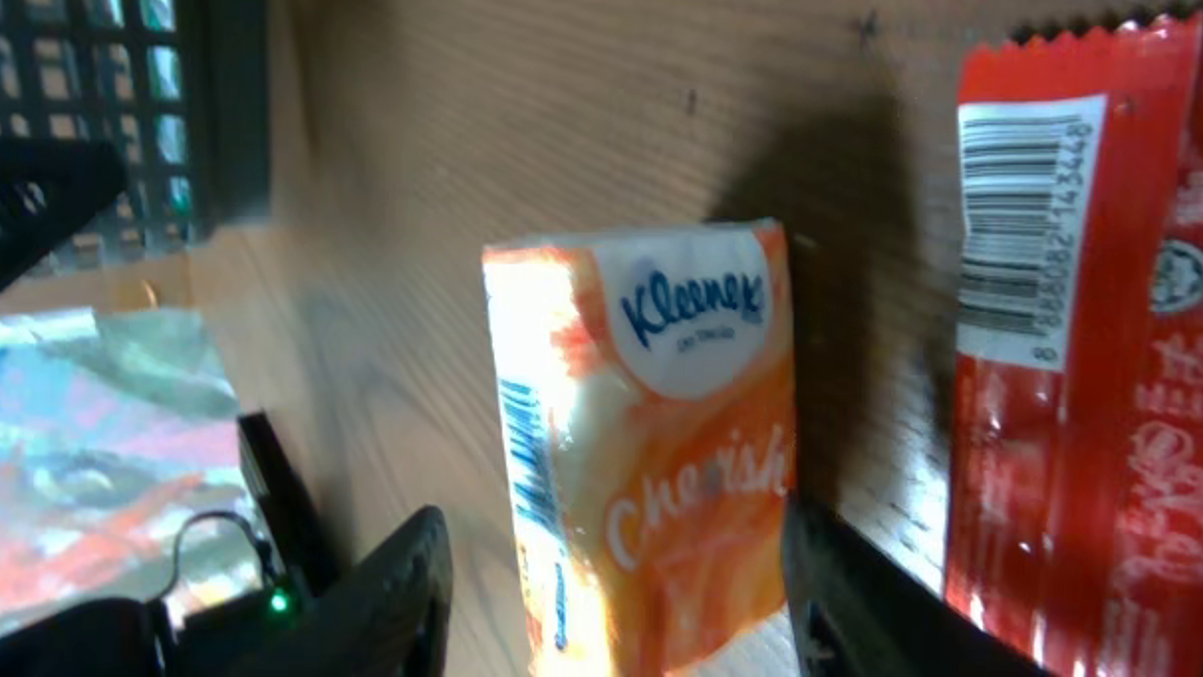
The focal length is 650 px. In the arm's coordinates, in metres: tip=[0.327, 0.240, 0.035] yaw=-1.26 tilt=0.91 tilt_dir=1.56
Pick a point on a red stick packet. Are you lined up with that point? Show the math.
Red stick packet: at (1096, 114)
Spot straight below the gripper: (598, 553)
Error right in the image ~ 0.045 m
Error up in the image ~ 0.061 m
Image right, in the arm's axes = (cos(yaw), sin(yaw)) = (cos(-1.26), sin(-1.26)) = (0.306, -0.952)
Image up, in the arm's axes = (-sin(yaw), cos(yaw)) = (0.952, 0.306)
Move = error right * image right + error up * image up = 0.045 * (0.306, -0.952) + 0.061 * (0.952, 0.306) = (0.072, -0.024) m
Target = tip + move = (0.327, 0.240) + (0.072, -0.024) = (0.399, 0.216) m
Distance to move = sqrt(0.072**2 + (-0.024)**2) = 0.076 m
Lined up (within 0.02 m)? 0.076 >= 0.02, so no
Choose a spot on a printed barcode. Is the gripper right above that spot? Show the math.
Printed barcode: at (1027, 141)
Spot straight below the gripper: (598, 553)
Error right in the image ~ 0.039 m
Error up in the image ~ 0.059 m
Image right, in the arm's axes = (cos(yaw), sin(yaw)) = (cos(-1.26), sin(-1.26)) = (0.306, -0.952)
Image up, in the arm's axes = (-sin(yaw), cos(yaw)) = (0.952, 0.306)
Move = error right * image right + error up * image up = 0.039 * (0.306, -0.952) + 0.059 * (0.952, 0.306) = (0.068, -0.019) m
Target = tip + move = (0.327, 0.240) + (0.068, -0.019) = (0.395, 0.221) m
Distance to move = sqrt(0.068**2 + (-0.019)**2) = 0.071 m
Lined up (within 0.02 m)? 0.071 >= 0.02, so no
